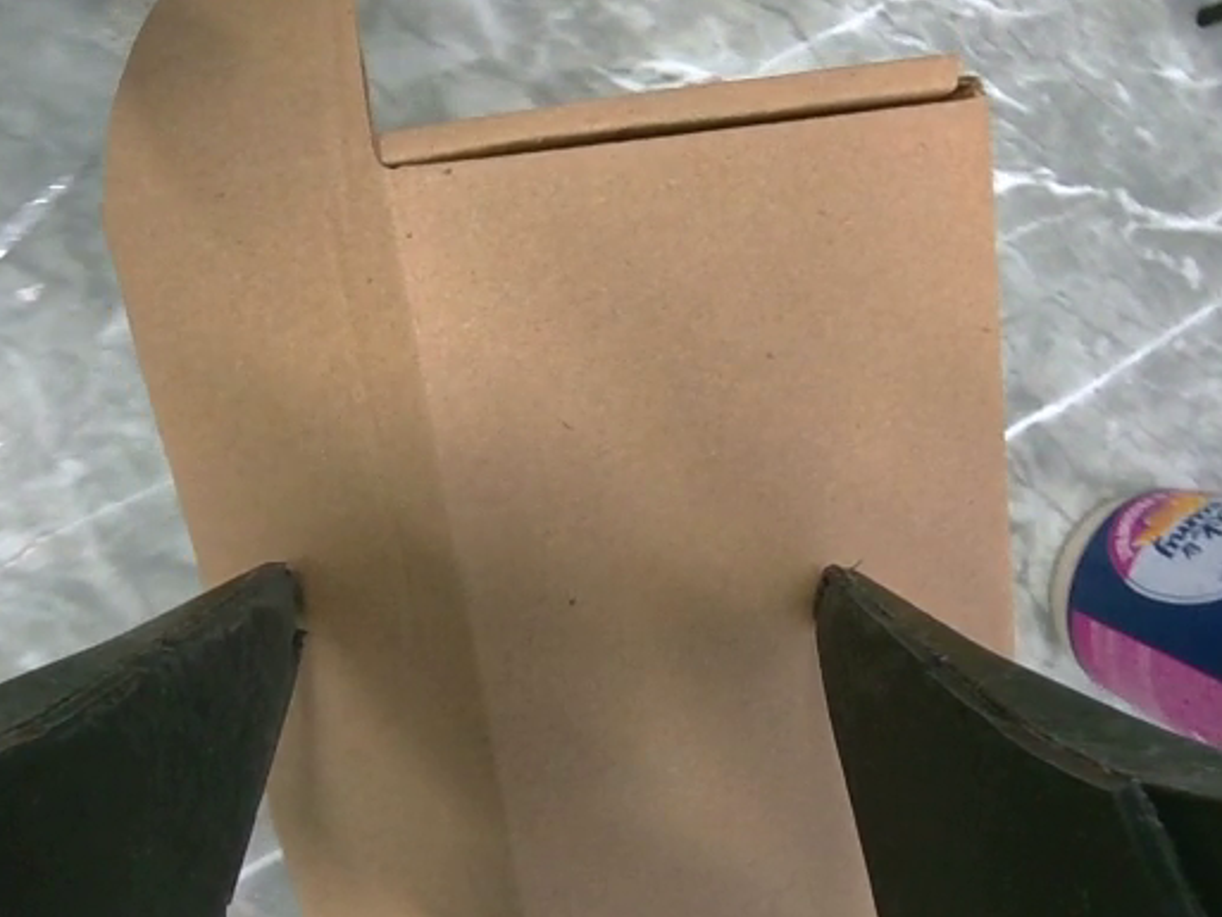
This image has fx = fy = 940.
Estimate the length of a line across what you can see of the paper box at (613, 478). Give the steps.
Actual size ≈ 13.6 cm
Opposite edges: (177, 478), (1004, 478)
Size in the image = 1004 − 177 = 827 px
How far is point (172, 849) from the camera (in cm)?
10.5
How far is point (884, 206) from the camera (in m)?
0.142
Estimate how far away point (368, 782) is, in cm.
15.7
